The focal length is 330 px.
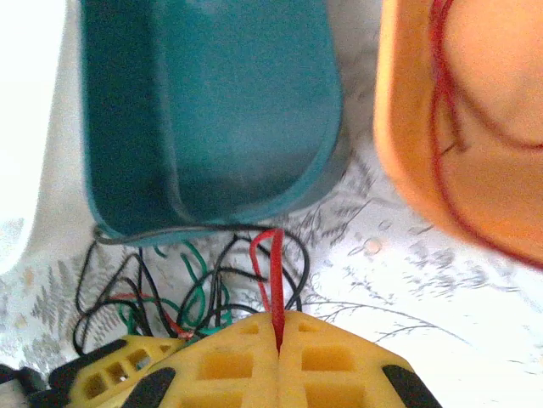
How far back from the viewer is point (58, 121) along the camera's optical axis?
0.785 feet

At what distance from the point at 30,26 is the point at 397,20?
35.7 cm

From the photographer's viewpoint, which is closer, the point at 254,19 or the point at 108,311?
the point at 254,19

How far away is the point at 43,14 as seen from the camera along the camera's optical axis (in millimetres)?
305

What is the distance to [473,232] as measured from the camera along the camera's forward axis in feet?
0.355

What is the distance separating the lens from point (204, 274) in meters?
0.231

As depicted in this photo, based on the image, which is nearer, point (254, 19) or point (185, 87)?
point (254, 19)

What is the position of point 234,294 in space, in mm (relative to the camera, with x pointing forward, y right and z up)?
(222, -26, -61)

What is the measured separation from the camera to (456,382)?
16.1 centimetres

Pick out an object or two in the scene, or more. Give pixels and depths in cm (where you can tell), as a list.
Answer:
- smooth orange tray (403, 127): 13.8 cm
- red cable (277, 275)

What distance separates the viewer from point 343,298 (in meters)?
0.190

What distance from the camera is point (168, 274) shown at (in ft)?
0.819

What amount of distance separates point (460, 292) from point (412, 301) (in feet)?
0.076

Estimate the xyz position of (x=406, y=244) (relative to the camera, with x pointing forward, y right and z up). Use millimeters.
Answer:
(178, 72, -22)

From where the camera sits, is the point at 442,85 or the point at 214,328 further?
the point at 214,328

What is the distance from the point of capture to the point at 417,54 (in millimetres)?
158

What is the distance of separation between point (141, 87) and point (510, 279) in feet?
0.875

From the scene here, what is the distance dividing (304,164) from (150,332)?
0.169 meters
